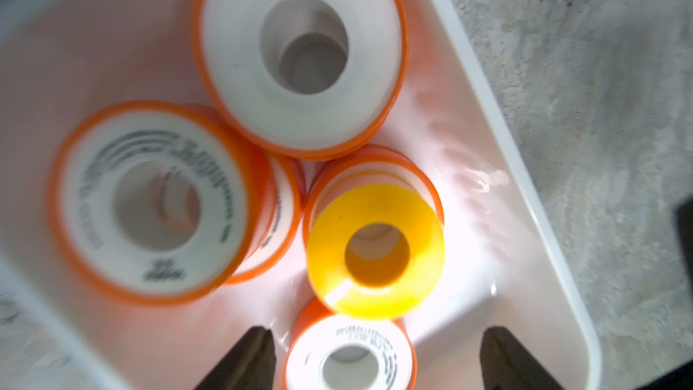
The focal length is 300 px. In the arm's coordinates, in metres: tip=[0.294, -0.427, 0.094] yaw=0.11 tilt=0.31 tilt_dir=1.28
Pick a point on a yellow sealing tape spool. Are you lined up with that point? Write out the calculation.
Yellow sealing tape spool: pixel (370, 288)
Where the gripper would land: (368, 276)
Gap right in the picture ≈ 0.001 m
Gap up in the picture ≈ -0.005 m
Picture right, in the arm's axes = (cos(yaw), sin(yaw)) = (cos(0.11), sin(0.11)) = (0.994, 0.110)
Picture up, in the arm's axes = (-sin(yaw), cos(yaw)) = (-0.110, 0.994)
Move = gap right · picture right + gap up · picture up = 0.001 · (0.994, 0.110) + (-0.005) · (-0.110, 0.994) = (0.002, -0.005) m
New position = tip + move = (0.294, -0.427) + (0.002, -0.005) = (0.296, -0.432) m
Distance to move = √(0.002² + (-0.005)²) = 0.005 m
Lined up (within 0.02 m)? 0.005 < 0.02, so yes
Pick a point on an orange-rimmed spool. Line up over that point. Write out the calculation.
Orange-rimmed spool: pixel (146, 264)
Where the gripper would land: (368, 276)
Gap right in the picture ≈ -0.081 m
Gap up in the picture ≈ 0.014 m
Picture right, in the arm's axes = (cos(yaw), sin(yaw)) = (cos(0.11), sin(0.11)) = (0.994, 0.110)
Picture up, in the arm's axes = (-sin(yaw), cos(yaw)) = (-0.110, 0.994)
Move = gap right · picture right + gap up · picture up = -0.081 · (0.994, 0.110) + 0.014 · (-0.110, 0.994) = (-0.082, 0.005) m
New position = tip + move = (0.294, -0.427) + (-0.082, 0.005) = (0.212, -0.422) m
Distance to move = √((-0.082)² + 0.005²) = 0.082 m
Already lined up (within 0.02 m)? 0.082 ≥ 0.02, so no
